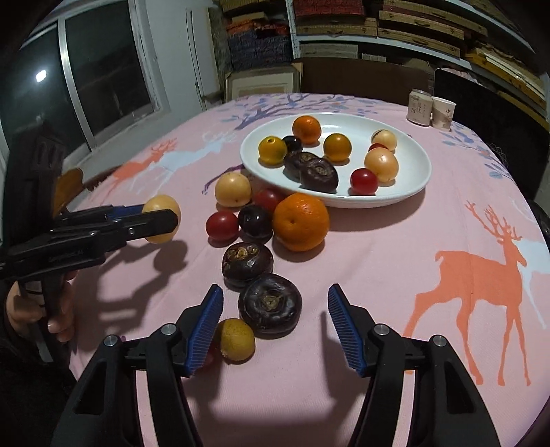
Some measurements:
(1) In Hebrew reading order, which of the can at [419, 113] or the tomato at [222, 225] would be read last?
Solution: the tomato
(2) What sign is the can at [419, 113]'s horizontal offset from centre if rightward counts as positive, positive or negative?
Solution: positive
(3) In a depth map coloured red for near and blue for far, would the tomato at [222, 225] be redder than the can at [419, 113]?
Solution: yes
